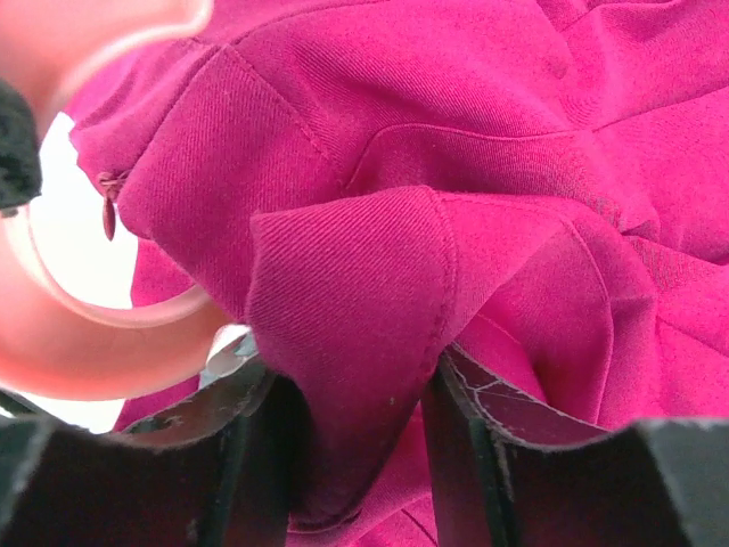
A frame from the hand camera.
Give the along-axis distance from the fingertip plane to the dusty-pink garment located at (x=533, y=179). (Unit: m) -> About 0.034 meters
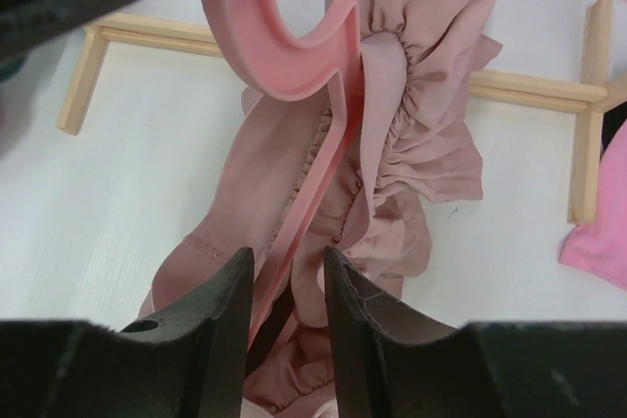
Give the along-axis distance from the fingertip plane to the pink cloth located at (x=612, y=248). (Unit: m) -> About 0.137 meters
